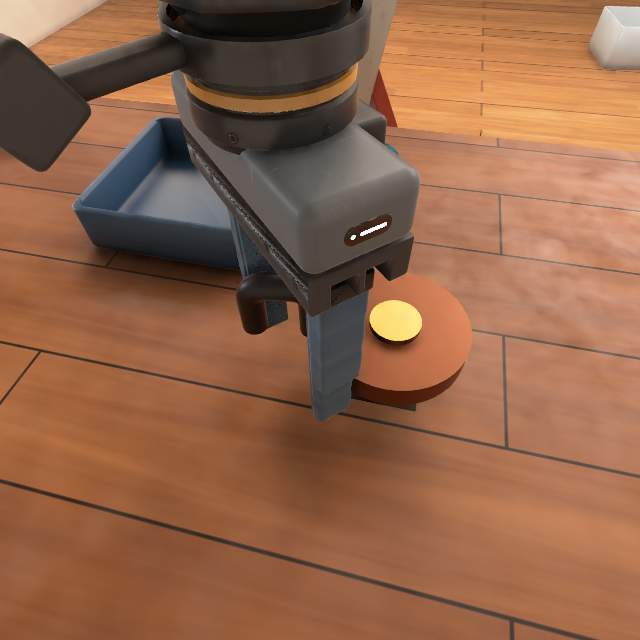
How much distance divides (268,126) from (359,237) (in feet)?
0.15

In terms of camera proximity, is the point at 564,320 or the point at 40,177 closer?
the point at 564,320

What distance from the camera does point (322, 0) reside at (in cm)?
11.7

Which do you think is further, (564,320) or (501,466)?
(564,320)

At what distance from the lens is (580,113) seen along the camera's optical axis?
80.77 inches

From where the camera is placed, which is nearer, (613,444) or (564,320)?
(613,444)

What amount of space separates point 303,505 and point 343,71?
244 millimetres

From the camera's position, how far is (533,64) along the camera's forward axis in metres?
2.40

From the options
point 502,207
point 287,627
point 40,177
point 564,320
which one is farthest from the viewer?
point 40,177

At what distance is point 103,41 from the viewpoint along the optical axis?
2.72 m

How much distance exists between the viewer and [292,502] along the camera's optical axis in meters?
0.28

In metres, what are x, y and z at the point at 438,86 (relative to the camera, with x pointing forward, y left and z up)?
(2.254, -0.615, 1.212)

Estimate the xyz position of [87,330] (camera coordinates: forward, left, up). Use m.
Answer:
(0.371, 0.199, -0.009)

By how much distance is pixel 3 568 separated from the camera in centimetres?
25.9

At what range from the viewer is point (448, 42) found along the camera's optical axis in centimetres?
262.1

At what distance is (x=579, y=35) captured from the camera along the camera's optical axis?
265.6cm

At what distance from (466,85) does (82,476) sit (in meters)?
2.54

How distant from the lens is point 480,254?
42.2 centimetres

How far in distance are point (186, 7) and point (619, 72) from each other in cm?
301.3

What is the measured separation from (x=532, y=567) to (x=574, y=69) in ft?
9.42

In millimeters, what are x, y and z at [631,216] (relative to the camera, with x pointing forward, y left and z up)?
(454, -326, 108)

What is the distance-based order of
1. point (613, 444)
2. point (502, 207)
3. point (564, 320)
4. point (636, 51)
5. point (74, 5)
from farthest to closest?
point (74, 5)
point (636, 51)
point (502, 207)
point (564, 320)
point (613, 444)

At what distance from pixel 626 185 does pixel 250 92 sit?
1.686 ft
